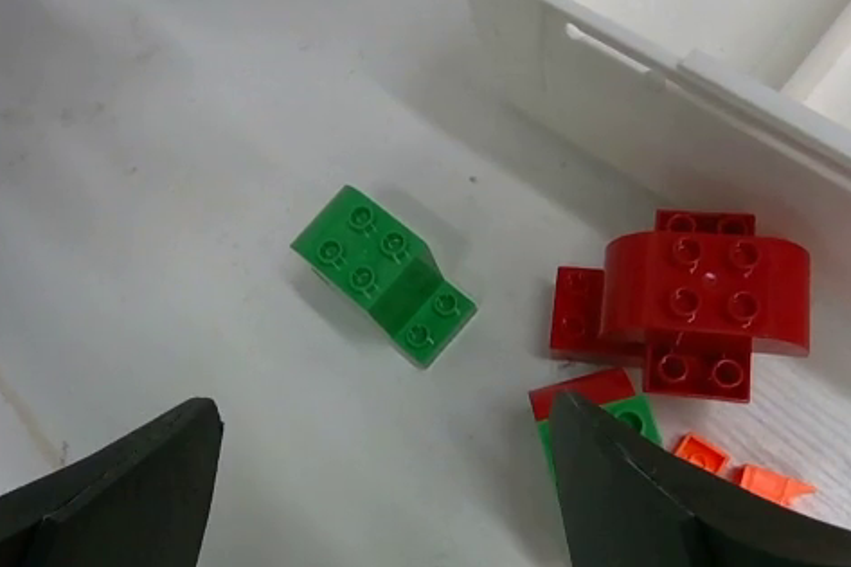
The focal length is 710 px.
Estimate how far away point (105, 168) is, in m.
0.340
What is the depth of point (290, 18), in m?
0.342
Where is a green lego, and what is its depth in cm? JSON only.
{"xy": [355, 242], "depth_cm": 24.9}
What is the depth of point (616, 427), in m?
0.118
